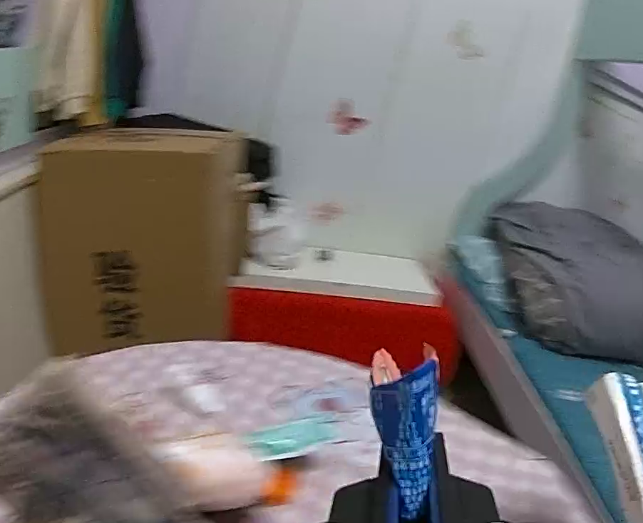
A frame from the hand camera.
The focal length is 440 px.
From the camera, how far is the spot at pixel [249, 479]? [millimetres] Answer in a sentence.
Along the camera's viewing axis, the spot at pixel [249, 479] is 235 millimetres out.

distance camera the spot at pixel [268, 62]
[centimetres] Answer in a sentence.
The spot at pixel [268, 62] has a depth from the camera of 142 centimetres.

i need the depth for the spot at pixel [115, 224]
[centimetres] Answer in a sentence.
The camera sees the spot at pixel [115, 224] at a depth of 88 centimetres.

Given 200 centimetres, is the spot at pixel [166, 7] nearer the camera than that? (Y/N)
Y.

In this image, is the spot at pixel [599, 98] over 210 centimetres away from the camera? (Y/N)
N.

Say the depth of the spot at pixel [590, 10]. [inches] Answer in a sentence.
Measured from the camera, the spot at pixel [590, 10] is 50 inches away.

